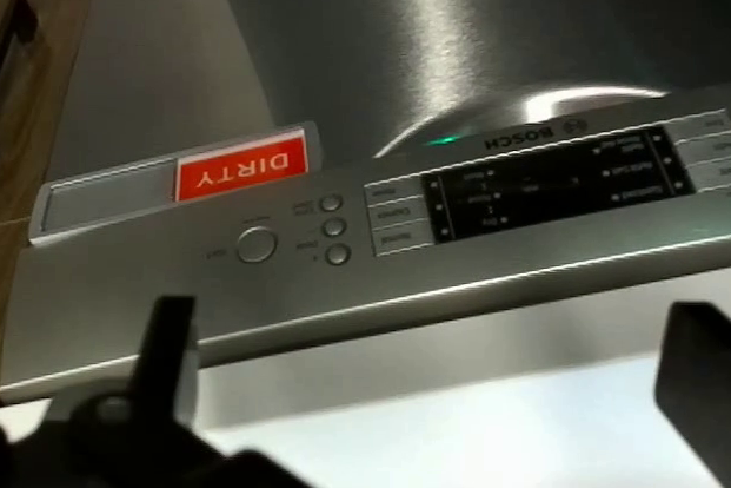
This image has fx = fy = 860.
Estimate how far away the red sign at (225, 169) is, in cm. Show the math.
Physical size ≈ 7.8 cm
Endpoints: (176, 181), (305, 150)
Size in pixels = √((305 − 176)² + (181 − 150)²) = 133 px
Distance from the camera = focal length × physical size ÷ size in pixels = 860 × 7.8 ÷ 133 = 50.4 cm
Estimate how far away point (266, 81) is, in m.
0.56
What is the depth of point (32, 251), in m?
0.50
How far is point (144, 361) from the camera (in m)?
0.13
